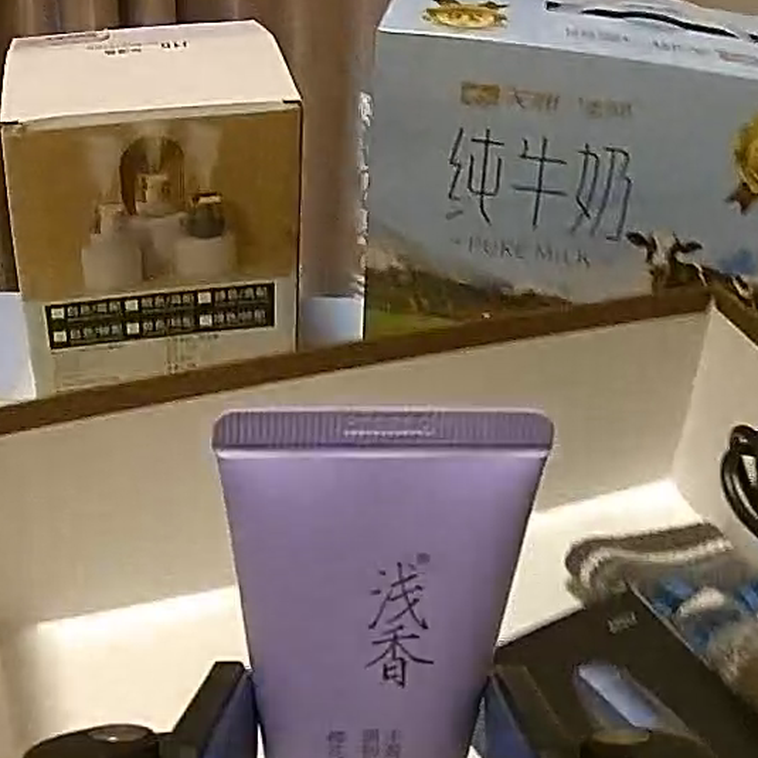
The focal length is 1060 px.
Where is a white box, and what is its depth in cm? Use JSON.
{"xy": [146, 148], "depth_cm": 43.8}
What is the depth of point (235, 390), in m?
0.40
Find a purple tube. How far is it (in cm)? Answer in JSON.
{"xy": [374, 524], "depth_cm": 13.5}
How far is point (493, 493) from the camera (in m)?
0.14
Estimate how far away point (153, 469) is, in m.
0.41
